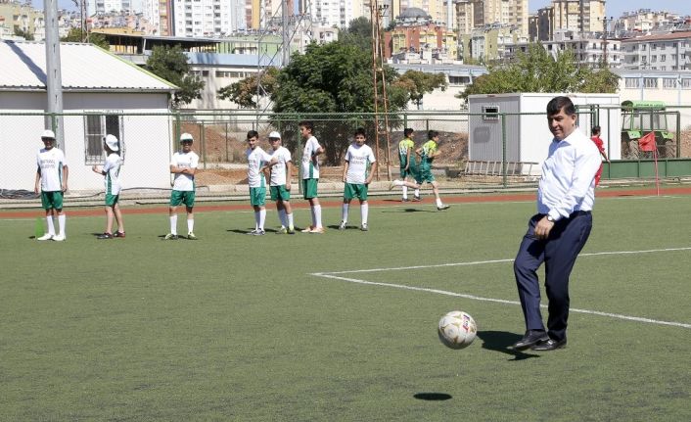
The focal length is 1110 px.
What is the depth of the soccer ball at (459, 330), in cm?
802.3
